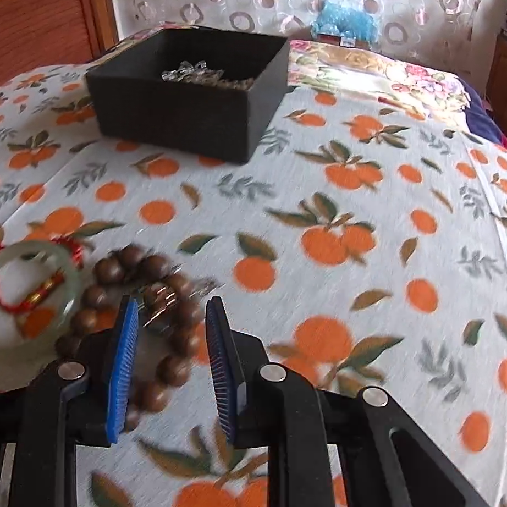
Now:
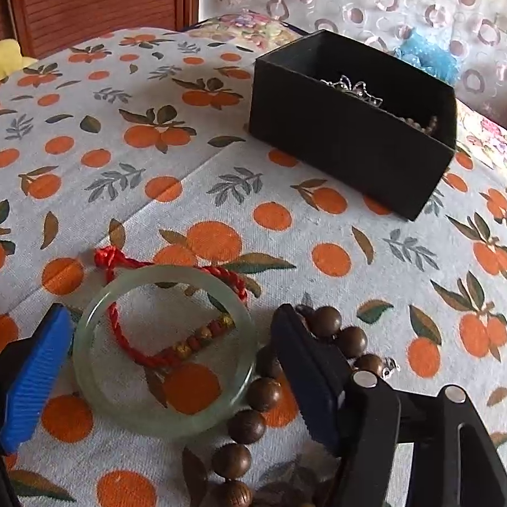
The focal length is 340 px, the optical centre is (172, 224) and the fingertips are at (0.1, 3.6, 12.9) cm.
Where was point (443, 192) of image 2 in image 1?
[292, 132]
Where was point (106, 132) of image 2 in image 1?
out of view
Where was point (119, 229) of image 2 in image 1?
[0, 229]
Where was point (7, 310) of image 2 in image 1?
out of view
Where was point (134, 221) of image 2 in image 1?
[10, 221]
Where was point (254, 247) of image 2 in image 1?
[93, 218]
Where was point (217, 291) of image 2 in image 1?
[55, 252]
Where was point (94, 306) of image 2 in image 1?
out of view
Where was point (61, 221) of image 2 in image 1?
out of view
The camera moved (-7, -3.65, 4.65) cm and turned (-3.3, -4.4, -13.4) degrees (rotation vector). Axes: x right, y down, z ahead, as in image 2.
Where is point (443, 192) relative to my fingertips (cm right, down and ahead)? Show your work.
Same point in image 1: (292, 132)
Lens distortion: too large to triangulate
Depth by eye ≈ 18.7 cm
Right of the camera ≈ 19.7 cm
Down from the camera ≈ -2.3 cm
Offset = (right, down, depth) − fingertips = (19.7, -2.3, 18.7) − (0.1, 3.6, 12.9) = (19.6, -5.9, 5.8) cm
Between the fingers? no
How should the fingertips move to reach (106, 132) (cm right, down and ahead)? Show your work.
Same point in image 1: out of view, so can't triangulate
Depth by eye ≈ 23.0 cm
Right of the camera ≈ -4.6 cm
Down from the camera ≈ -6.5 cm
Offset = (right, down, depth) − fingertips = (-4.6, -6.5, 23.0) − (0.1, 3.6, 12.9) = (-4.7, -10.1, 10.1) cm
Between the fingers? no
